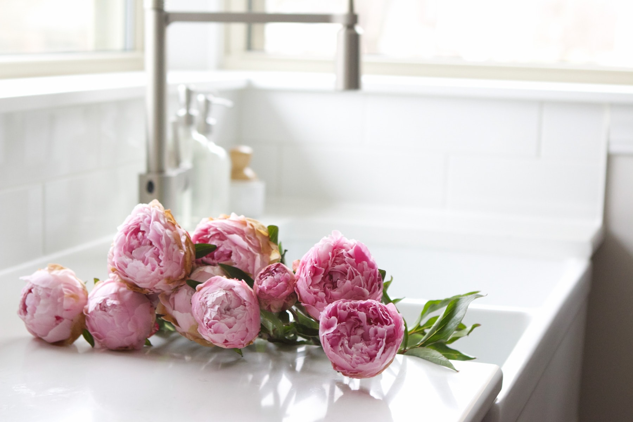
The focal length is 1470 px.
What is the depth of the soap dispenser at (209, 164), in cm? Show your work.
Edges: (212, 95), (209, 217)
True span ≈ 18.5 cm
Span in the image = √((212 − 209)² + (217 − 95)²) = 122 px
Depth = focal length × true span ÷ span in the image = 1470 × 18.5 ÷ 122 = 222.9 cm
